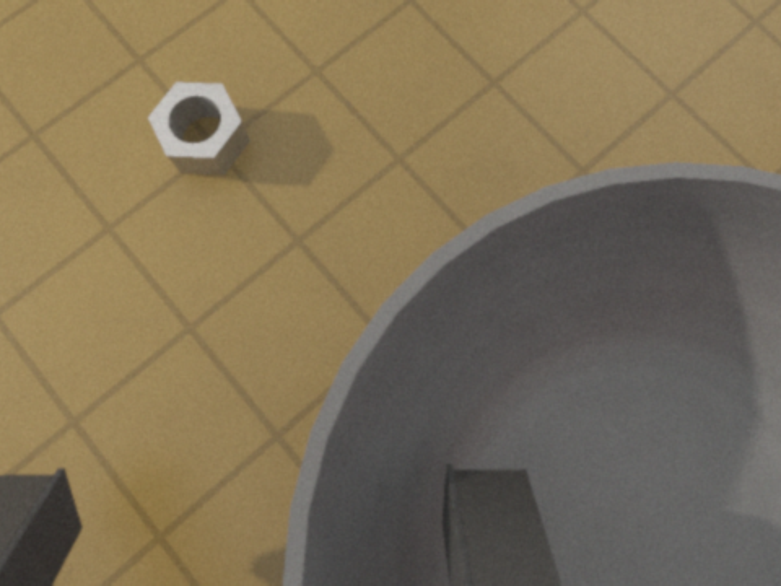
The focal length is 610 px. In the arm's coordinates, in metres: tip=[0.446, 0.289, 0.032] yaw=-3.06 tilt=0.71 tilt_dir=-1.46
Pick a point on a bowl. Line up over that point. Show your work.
Bowl: at (638, 389)
Where the gripper would land if it went straight down: (282, 486)
Gap right in the image ≈ 0.081 m
Gap up in the image ≈ 0.019 m
Image right, in the arm's axes = (cos(yaw), sin(yaw)) = (cos(-3.06), sin(-3.06)) = (-0.997, -0.082)
Image up, in the arm's axes = (-sin(yaw), cos(yaw)) = (0.082, -0.997)
Move = gap right × image right + gap up × image up = 0.081 × (-0.997, -0.082) + 0.019 × (0.082, -0.997) = (-0.079, -0.026) m
New position = tip + move = (0.446, 0.289) + (-0.079, -0.026) = (0.367, 0.263) m
Length of the move = √((-0.079)² + (-0.026)²) = 0.083 m
Lined up already (within 0.02 m)? 0.083 ≥ 0.02, so no
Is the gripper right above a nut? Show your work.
Nut: at (192, 109)
Where the gripper would land if it went straight down: (282, 486)
Gap right in the image ≈ -0.025 m
Gap up in the image ≈ 0.090 m
Image right, in the arm's axes = (cos(yaw), sin(yaw)) = (cos(-3.06), sin(-3.06)) = (-0.997, -0.082)
Image up, in the arm's axes = (-sin(yaw), cos(yaw)) = (0.082, -0.997)
Move = gap right × image right + gap up × image up = -0.025 × (-0.997, -0.082) + 0.090 × (0.082, -0.997) = (0.032, -0.088) m
New position = tip + move = (0.446, 0.289) + (0.032, -0.088) = (0.478, 0.201) m
Length of the move = √(0.032² + (-0.088)²) = 0.094 m
Lined up (within 0.02 m)? 0.094 ≥ 0.02, so no
